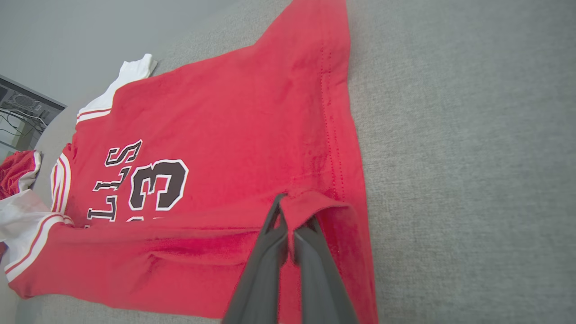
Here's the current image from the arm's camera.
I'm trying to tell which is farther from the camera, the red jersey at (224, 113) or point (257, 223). red jersey at (224, 113)
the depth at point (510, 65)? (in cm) 10.6
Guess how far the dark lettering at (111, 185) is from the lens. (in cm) 21.6
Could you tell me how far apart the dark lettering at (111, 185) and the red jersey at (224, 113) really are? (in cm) 14.4
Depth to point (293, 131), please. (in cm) 13.6
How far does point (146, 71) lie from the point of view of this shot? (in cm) 26.3
